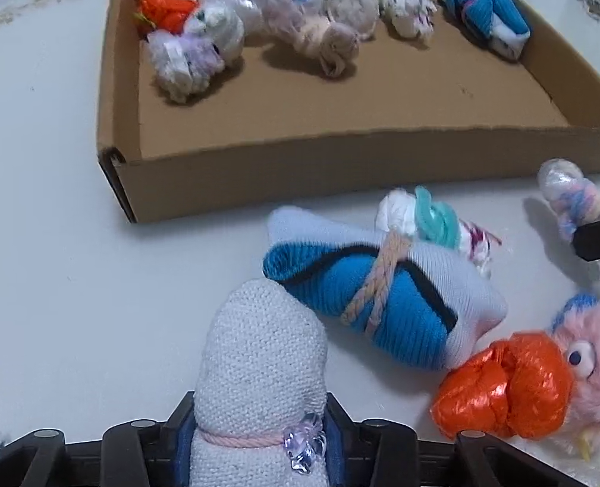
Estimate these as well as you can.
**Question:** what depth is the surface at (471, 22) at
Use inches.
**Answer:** approximately 12.5 in

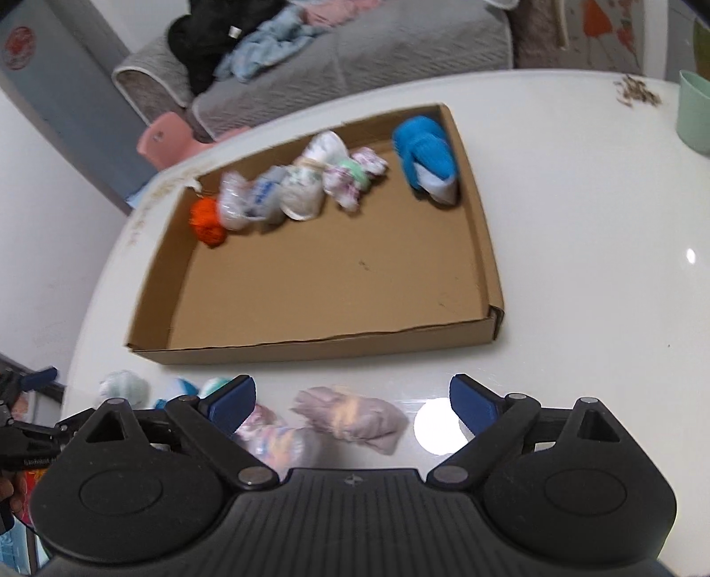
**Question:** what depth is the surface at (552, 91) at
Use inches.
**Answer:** approximately 11.4 in

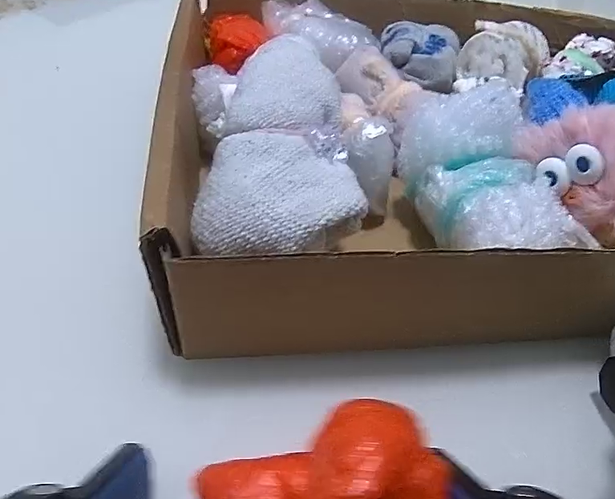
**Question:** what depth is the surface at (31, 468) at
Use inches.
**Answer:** approximately 6.2 in

